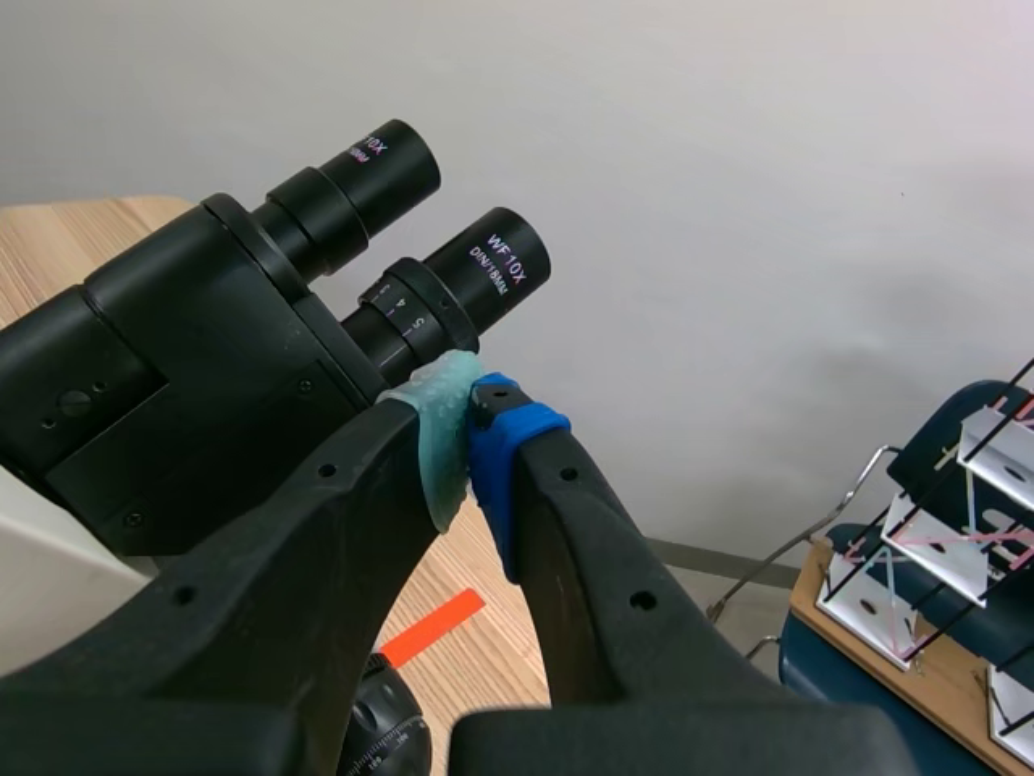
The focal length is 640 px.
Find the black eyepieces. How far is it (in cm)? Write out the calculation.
Position in the image: (469, 275)
Opposite edges: (428, 258), (476, 346)
Size in the image = √((476 − 428)² + (346 − 258)²) = 100 px
Physical size ≈ 2.9 cm
Depth = focal length × physical size ÷ size in the image = 640 × 2.9 ÷ 100 = 18.6 cm
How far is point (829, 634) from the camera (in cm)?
96.1
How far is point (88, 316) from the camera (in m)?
0.137
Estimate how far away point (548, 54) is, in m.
0.889
